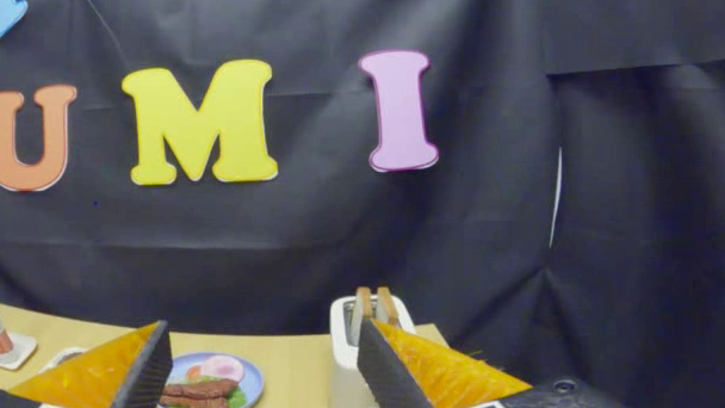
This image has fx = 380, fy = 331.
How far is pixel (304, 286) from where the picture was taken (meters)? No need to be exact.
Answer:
around 0.89 meters
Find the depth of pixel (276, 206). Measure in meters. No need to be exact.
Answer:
around 0.85 meters
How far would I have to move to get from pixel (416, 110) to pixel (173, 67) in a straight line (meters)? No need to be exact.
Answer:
around 0.59 meters
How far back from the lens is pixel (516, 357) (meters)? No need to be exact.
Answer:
around 0.99 meters
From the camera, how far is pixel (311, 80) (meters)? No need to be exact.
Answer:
around 0.84 meters
